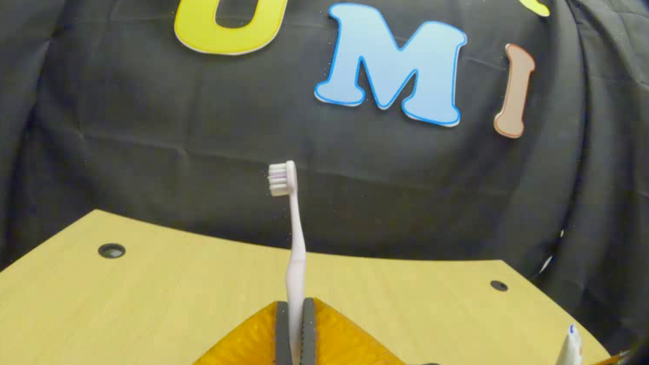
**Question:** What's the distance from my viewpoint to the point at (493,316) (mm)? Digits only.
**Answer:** 434

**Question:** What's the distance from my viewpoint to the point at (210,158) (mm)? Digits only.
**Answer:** 603

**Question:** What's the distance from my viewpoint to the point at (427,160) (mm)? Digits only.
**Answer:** 674

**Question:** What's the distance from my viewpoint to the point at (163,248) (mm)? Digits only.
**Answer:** 475

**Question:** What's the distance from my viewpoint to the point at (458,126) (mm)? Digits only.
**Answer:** 665

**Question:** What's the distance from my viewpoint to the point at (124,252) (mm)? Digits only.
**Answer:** 416

